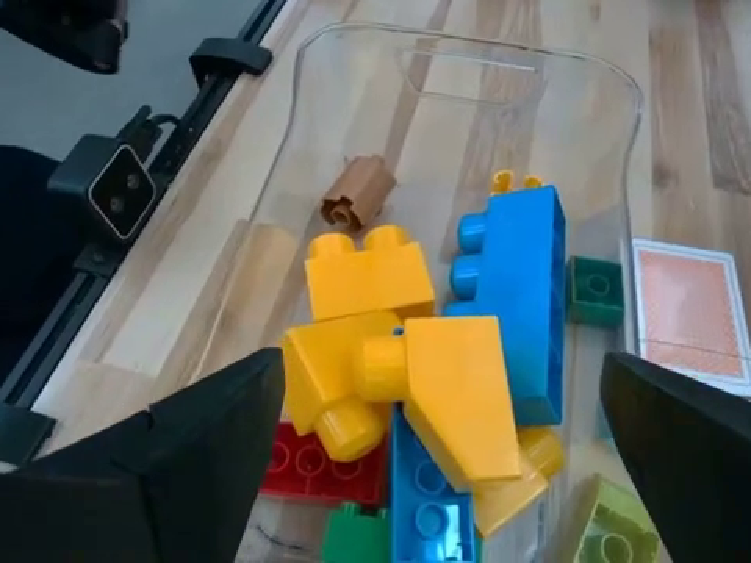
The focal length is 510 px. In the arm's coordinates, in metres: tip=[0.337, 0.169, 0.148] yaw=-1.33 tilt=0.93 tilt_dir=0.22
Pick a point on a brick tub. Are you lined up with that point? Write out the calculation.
Brick tub: pixel (366, 110)
Going straight down, the gripper lands at: (412, 483)
Offset right in the picture ~ -0.030 m
Offset up in the picture ~ 0.277 m
Picture right, in the arm's axes = (cos(yaw), sin(yaw)) = (cos(-1.33), sin(-1.33)) = (0.238, -0.971)
Picture up, in the arm's axes = (-sin(yaw), cos(yaw)) = (0.971, 0.238)
Move = offset right * picture right + offset up * picture up = -0.030 * (0.238, -0.971) + 0.277 * (0.971, 0.238) = (0.262, 0.095) m
New position = tip + move = (0.337, 0.169) + (0.262, 0.095) = (0.599, 0.264) m
Length of the move = sqrt(0.262**2 + 0.095**2) = 0.279 m
Lined up (within 0.02 m)? 0.279 >= 0.02, so no
